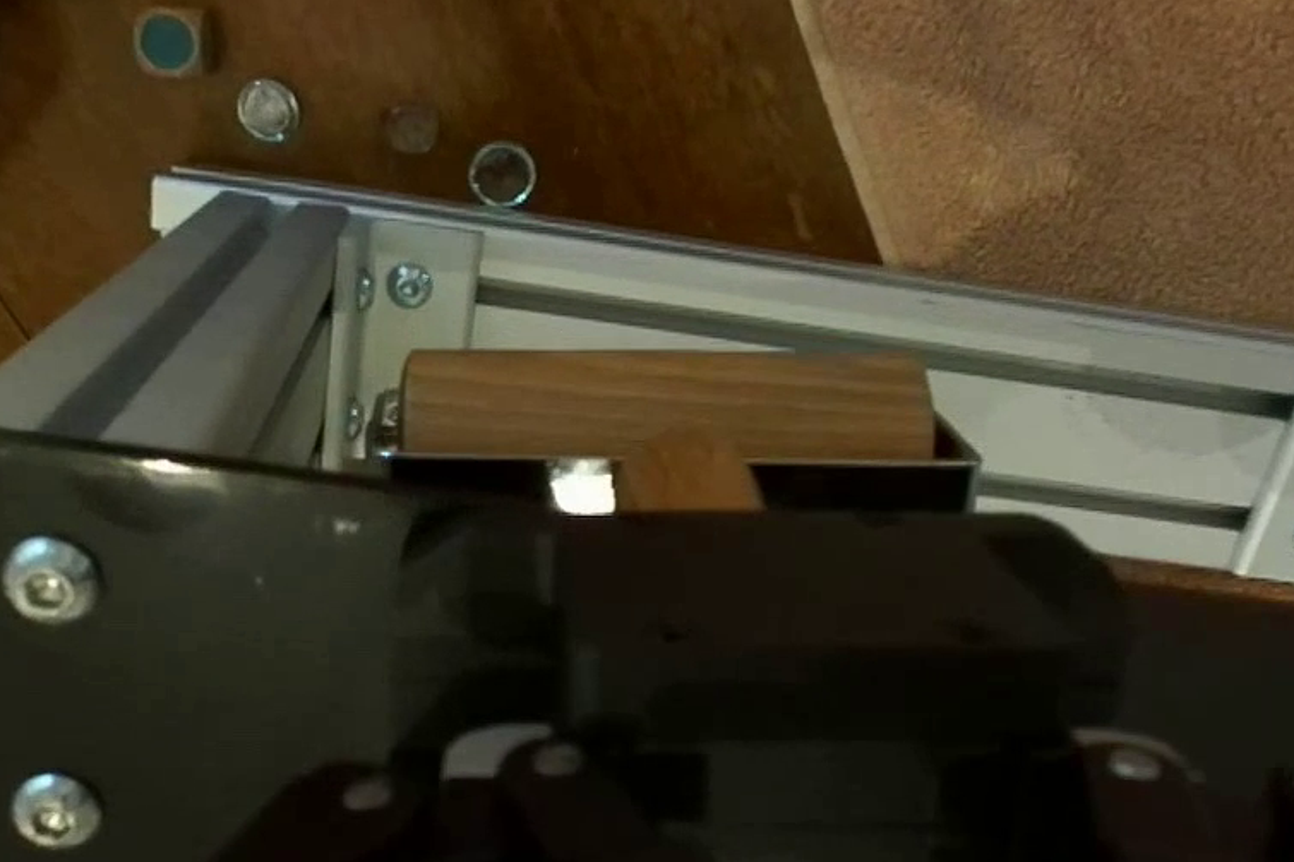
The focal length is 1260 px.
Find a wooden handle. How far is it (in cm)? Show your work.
Pixel: (556, 419)
Edges: (403, 403), (931, 408)
Size in pixels = sqrt((931 - 403)^2 + (408 - 403)^2) = 528 px
Real size: about 9.0 cm
Depth = focal length * real size / size in pixels = 1260 * 9.0 / 528 = 21.5 cm
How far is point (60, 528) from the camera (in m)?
0.177
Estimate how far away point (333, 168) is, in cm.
41.3
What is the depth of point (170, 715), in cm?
19.0
